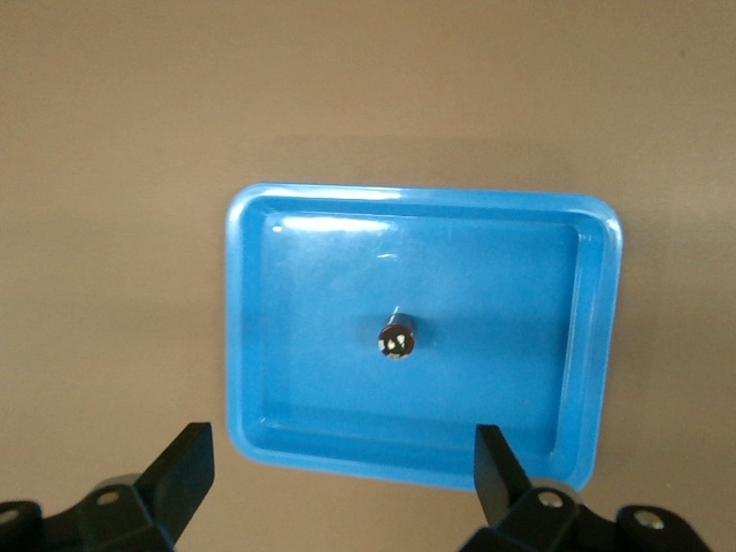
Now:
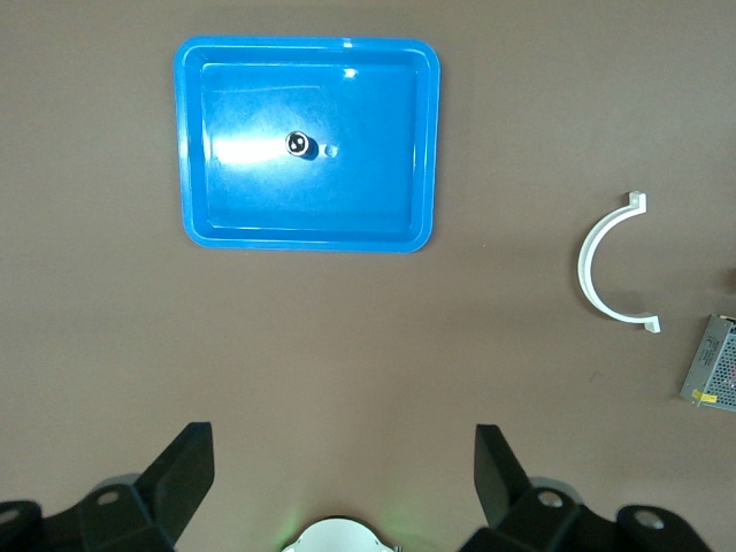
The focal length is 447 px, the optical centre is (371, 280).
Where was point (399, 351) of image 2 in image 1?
out of view
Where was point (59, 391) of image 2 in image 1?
out of view
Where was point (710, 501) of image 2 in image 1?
out of view
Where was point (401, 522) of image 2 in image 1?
out of view
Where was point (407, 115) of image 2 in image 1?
[559, 294]
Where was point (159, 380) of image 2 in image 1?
out of view
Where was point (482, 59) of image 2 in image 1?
[684, 217]
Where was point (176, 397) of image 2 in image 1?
out of view
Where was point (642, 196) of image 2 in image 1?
out of view
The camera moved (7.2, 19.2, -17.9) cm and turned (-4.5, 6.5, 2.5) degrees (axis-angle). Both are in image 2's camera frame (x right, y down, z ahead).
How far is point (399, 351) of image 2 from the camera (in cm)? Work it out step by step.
Match in image 1: out of view, so can't triangulate
Depth by eye ≈ 65.2 cm
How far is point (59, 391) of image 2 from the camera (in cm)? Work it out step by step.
Match in image 1: out of view, so can't triangulate
Depth by eye ≈ 67.5 cm
